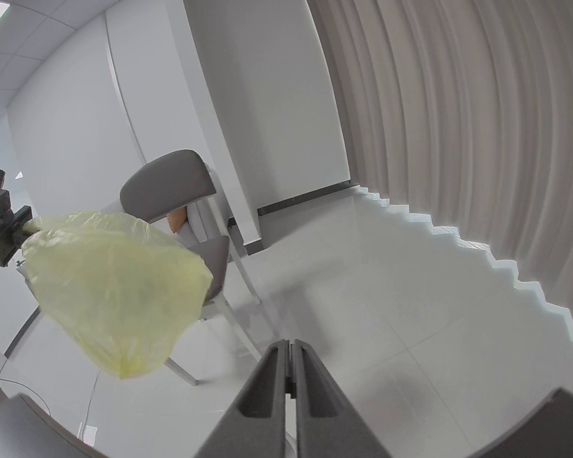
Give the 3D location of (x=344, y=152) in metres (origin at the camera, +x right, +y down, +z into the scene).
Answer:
(0.627, -0.837, 2.015)

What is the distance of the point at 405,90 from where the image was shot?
944 millimetres

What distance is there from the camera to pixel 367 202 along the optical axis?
5.606ft

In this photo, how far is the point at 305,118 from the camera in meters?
1.820

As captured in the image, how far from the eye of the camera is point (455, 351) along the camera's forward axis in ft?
1.509

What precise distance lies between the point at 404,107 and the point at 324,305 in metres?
1.268

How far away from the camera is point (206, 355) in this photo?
751 mm

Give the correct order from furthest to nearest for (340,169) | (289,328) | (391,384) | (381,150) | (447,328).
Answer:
(340,169) → (381,150) → (289,328) → (447,328) → (391,384)

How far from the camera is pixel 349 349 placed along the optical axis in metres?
0.624

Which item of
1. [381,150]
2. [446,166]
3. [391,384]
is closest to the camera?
[391,384]

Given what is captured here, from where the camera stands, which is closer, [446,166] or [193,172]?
[193,172]

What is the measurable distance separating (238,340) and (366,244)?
91.6cm

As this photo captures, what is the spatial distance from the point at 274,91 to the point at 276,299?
6.019 ft

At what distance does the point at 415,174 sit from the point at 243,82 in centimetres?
167.8

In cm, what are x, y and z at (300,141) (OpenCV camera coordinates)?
(13.7, -88.8, 189.2)

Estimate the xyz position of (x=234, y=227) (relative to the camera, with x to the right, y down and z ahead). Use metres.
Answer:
(-0.541, -0.018, 2.008)

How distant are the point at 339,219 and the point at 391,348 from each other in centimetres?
111.2

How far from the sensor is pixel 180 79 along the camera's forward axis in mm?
1428

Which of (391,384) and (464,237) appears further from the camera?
(464,237)

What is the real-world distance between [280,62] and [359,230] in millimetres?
1739

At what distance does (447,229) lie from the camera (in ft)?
3.401

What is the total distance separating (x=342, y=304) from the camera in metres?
0.828

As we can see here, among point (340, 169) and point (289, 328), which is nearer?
point (289, 328)
